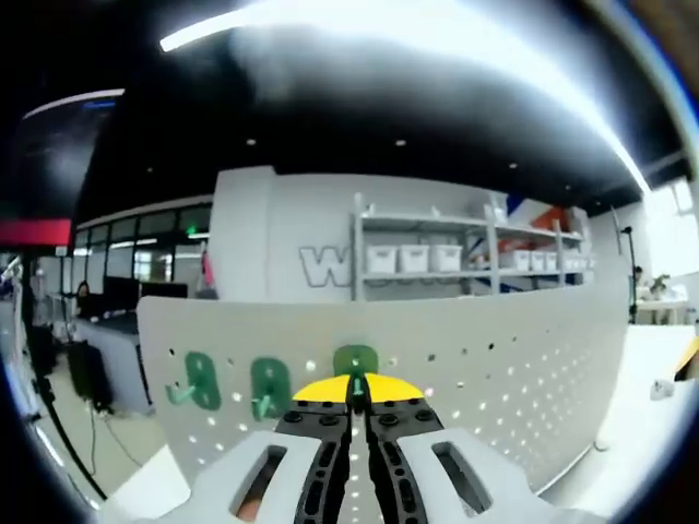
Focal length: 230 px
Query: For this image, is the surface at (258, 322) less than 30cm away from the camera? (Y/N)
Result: Y
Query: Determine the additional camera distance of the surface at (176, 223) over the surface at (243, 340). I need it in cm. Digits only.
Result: 274
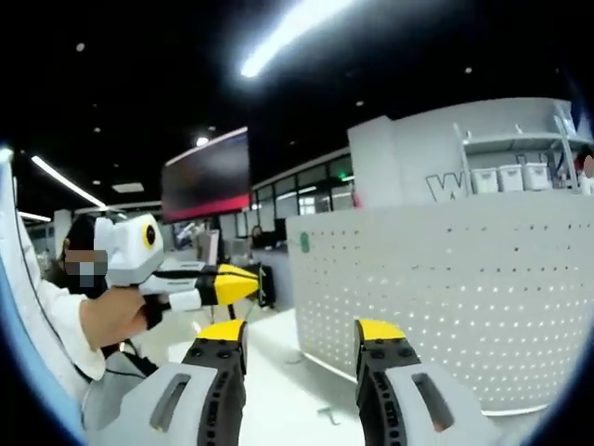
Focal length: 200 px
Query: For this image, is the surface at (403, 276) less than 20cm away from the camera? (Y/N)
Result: N
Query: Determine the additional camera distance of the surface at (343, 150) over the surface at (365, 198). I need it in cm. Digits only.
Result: 74
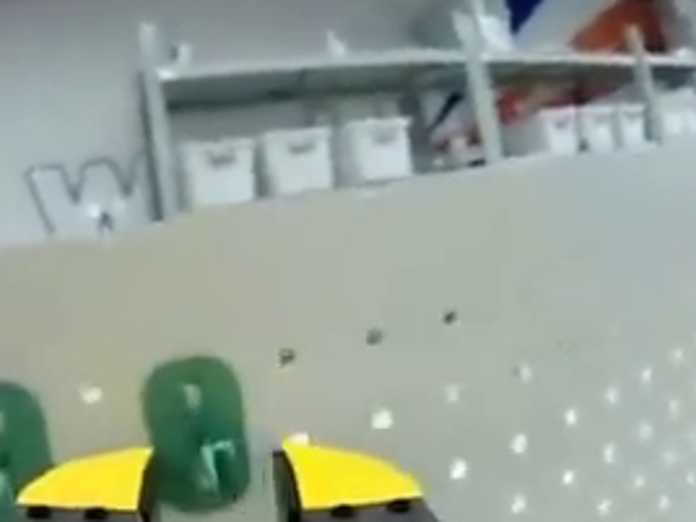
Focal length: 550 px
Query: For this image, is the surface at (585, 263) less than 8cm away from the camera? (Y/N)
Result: N
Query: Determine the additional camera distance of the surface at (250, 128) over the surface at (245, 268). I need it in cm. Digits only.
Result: 252
